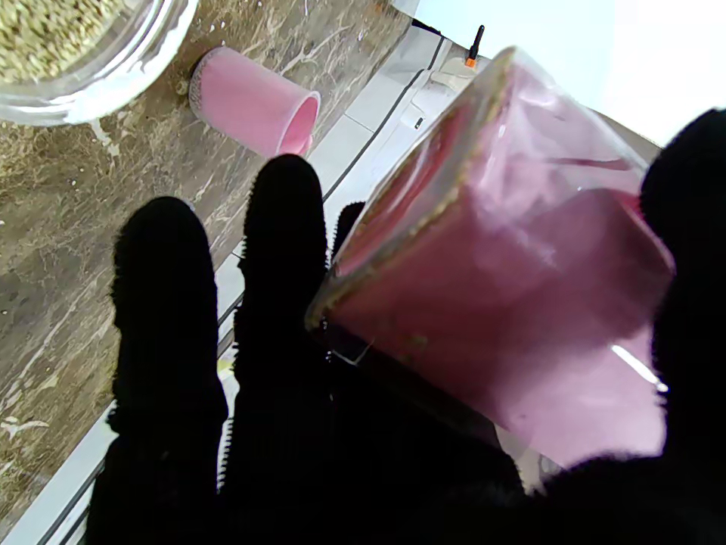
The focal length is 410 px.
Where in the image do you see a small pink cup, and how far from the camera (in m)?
(252, 110), 0.287 m

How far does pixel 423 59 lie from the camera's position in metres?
1.099

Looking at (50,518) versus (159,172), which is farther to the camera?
(50,518)

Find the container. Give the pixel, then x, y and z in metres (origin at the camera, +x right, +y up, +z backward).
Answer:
[508, 302], at (0.025, -0.005, -0.068)

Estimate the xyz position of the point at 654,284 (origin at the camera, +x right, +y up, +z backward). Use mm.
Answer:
(47, -2, -65)

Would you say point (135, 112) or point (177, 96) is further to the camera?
point (177, 96)

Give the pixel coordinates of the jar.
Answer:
(47, 60)

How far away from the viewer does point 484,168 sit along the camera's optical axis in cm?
6.2

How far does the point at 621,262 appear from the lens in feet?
0.209

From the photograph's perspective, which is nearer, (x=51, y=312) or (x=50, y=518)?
(x=51, y=312)

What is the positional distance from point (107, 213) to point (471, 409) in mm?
295

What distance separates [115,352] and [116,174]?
216 mm

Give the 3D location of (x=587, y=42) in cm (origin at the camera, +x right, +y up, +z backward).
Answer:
(55.7, 56.9, -98.5)

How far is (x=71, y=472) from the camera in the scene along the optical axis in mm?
518

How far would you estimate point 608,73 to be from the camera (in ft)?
3.263

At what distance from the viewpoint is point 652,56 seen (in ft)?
3.039

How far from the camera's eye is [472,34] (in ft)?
3.662

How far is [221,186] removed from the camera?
1.432 ft

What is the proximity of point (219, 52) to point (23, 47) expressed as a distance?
140 millimetres

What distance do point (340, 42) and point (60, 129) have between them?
1.291 ft
